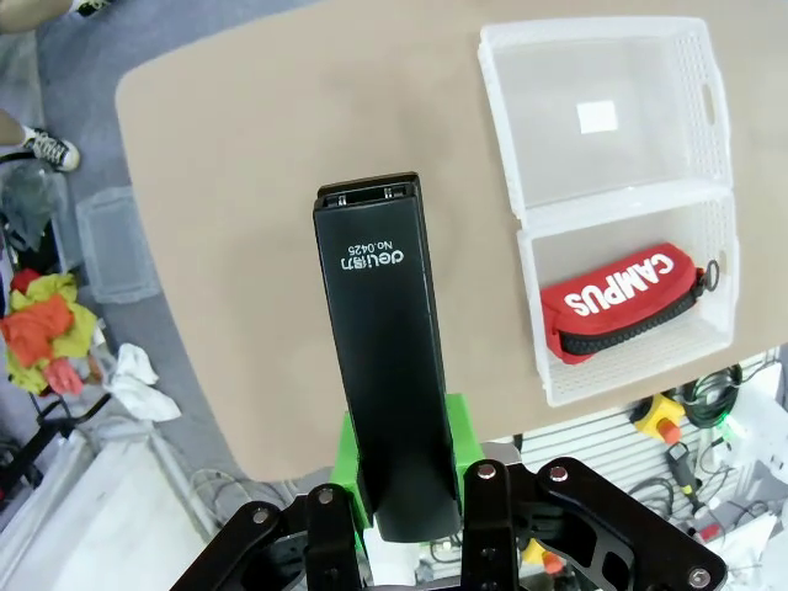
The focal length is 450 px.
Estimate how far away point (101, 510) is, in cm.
117.1
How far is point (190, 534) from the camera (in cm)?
168.8
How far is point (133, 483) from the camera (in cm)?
140.4
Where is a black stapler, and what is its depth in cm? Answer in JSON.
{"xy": [385, 346], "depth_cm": 11.3}
